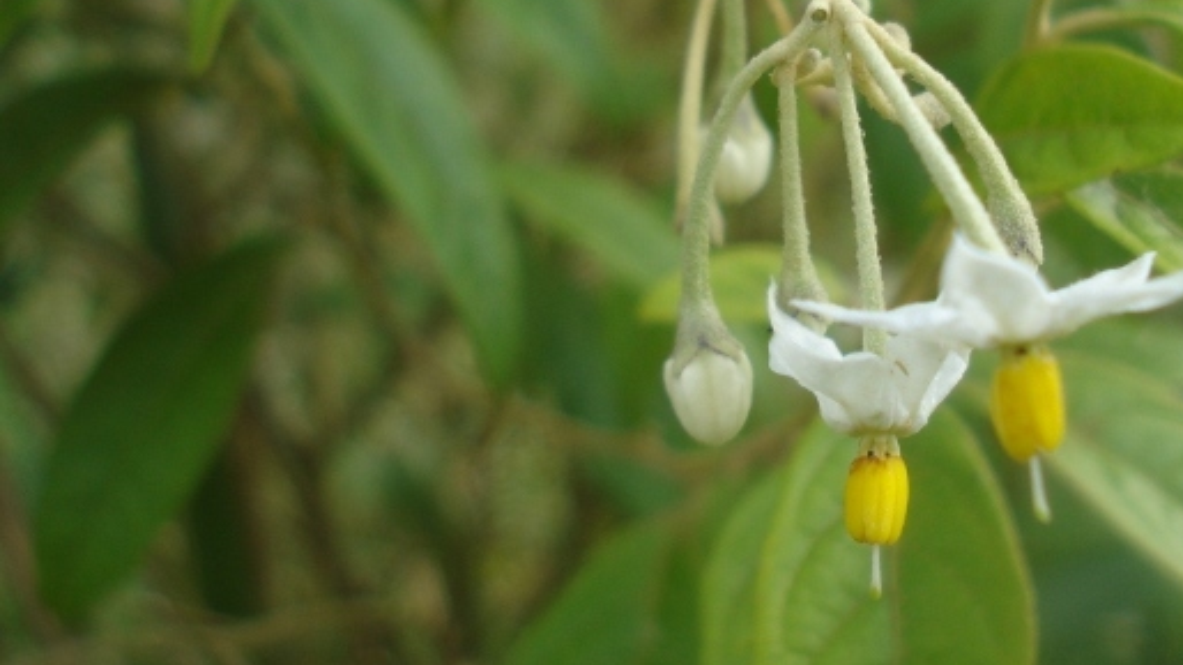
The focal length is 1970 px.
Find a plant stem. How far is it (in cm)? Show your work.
Position in the image: (859, 192)
Edge pixels: (836, 31), (880, 353)
Size in pixels = sqrt((880 - 836)**2 + (353 - 31)**2) = 325 px
Actual size ~ 1.7 cm
Depth = focal length * actual size / size in pixels = 1970 * 1.7 / 325 = 10.3 cm
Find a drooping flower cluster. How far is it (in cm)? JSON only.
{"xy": [928, 106], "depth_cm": 11.6}
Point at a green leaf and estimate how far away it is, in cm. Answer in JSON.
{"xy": [399, 123], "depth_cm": 17.1}
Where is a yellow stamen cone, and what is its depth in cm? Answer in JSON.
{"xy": [1027, 403], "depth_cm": 10.8}
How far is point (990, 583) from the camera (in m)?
0.133
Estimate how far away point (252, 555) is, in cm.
23.6
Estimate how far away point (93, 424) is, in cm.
18.2
